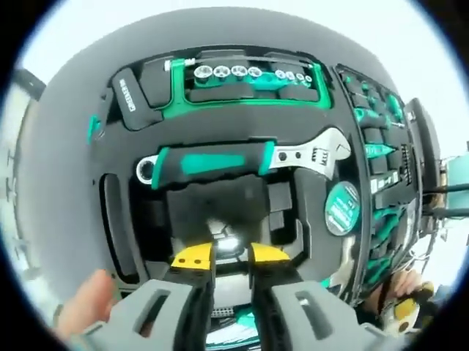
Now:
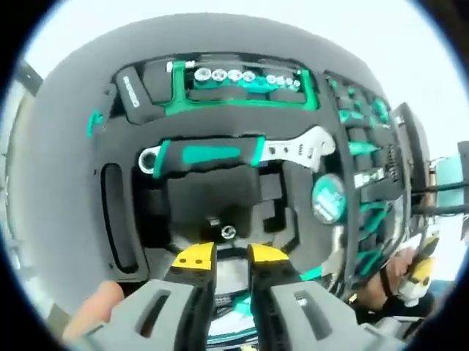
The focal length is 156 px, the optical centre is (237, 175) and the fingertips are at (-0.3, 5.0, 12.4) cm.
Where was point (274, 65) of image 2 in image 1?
[283, 59]
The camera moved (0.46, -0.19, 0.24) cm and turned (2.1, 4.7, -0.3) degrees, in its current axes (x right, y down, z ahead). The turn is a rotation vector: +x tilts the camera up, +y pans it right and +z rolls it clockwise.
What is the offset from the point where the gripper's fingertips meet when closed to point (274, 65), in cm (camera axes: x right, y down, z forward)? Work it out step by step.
Same point in image 1: (283, 59)
Lens distortion: too large to triangulate
Estimated depth: about 13.3 cm
Right of the camera: about 4.0 cm
Down from the camera: about -11.9 cm
Offset = (right, down, depth) - fingertips = (4.0, -11.9, 13.3) - (-0.3, 5.0, 12.4) = (4.3, -16.9, 0.9) cm
Between the fingers? no
